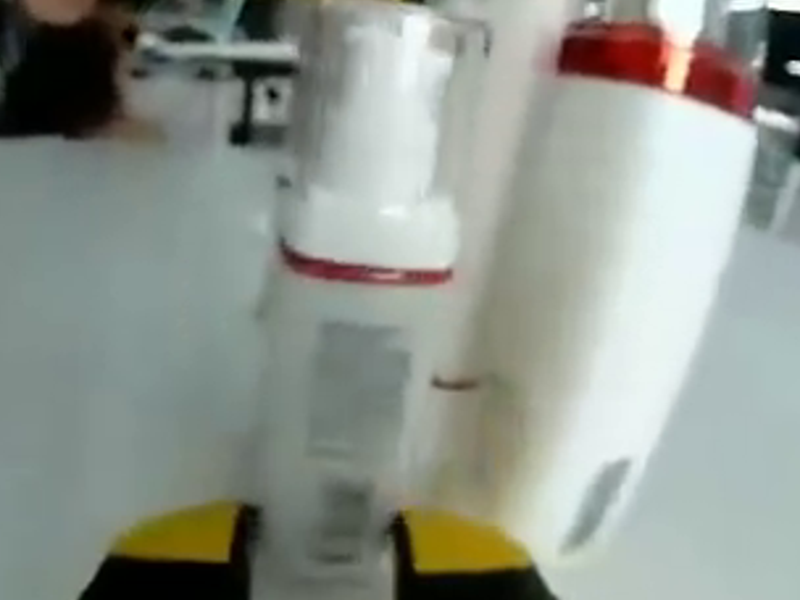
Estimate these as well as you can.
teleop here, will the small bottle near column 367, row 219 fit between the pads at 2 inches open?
yep
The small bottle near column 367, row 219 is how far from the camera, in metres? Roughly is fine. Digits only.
0.08
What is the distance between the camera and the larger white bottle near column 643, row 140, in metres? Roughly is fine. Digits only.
0.09
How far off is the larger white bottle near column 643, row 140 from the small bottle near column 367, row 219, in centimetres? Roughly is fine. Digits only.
5
